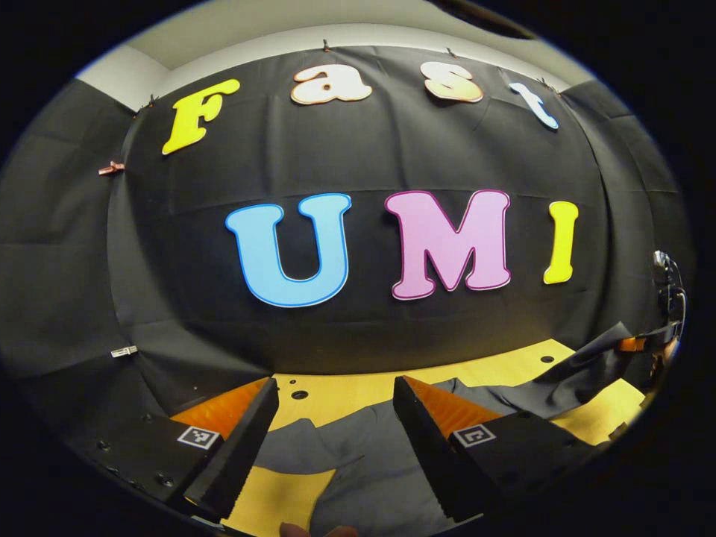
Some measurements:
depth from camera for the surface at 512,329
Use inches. Approx. 25.7 in.
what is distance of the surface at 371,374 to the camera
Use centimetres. Approx. 75.1 cm.
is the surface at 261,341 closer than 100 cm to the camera Yep.
